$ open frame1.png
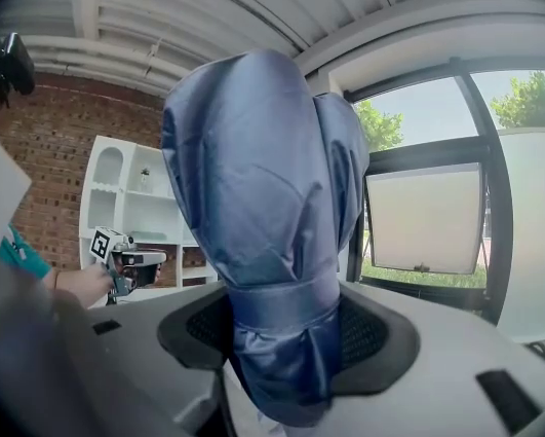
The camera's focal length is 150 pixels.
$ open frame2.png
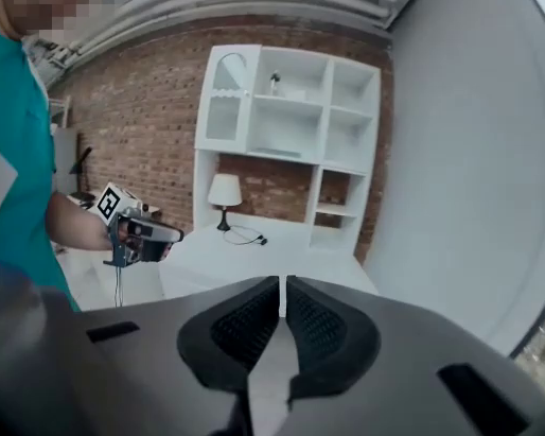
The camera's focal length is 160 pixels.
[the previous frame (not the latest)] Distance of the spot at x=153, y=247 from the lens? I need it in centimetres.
Approximately 118.6 cm.
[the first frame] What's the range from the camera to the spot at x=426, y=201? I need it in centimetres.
Approximately 75.3 cm.
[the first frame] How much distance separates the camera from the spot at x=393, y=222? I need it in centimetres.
Approximately 94.3 cm.
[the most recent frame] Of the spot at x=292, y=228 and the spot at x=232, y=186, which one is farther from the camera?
The spot at x=292, y=228.
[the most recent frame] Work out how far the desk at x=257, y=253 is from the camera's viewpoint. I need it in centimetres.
Approximately 88.7 cm.
